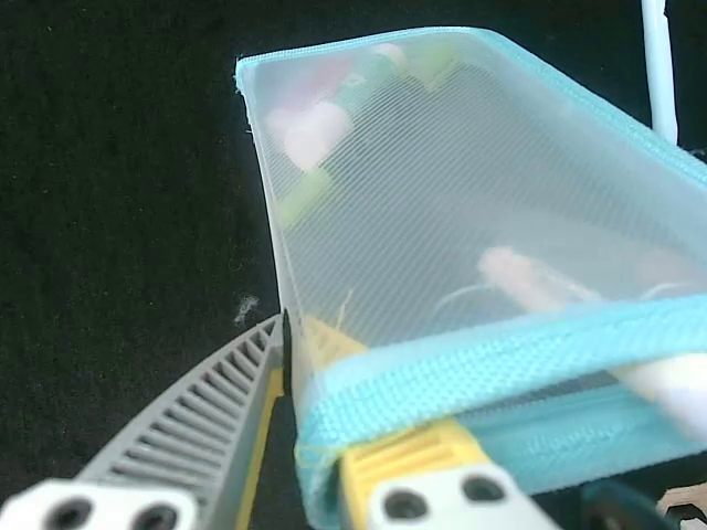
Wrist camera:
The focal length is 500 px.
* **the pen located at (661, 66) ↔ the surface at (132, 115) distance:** 28 centimetres
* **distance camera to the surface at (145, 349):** 26 centimetres
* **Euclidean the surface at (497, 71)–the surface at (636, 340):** 17 centimetres
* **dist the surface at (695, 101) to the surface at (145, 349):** 32 centimetres
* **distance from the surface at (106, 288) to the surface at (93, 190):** 5 centimetres
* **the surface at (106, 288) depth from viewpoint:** 26 centimetres
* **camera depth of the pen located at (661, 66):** 26 centimetres
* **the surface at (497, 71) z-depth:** 23 centimetres
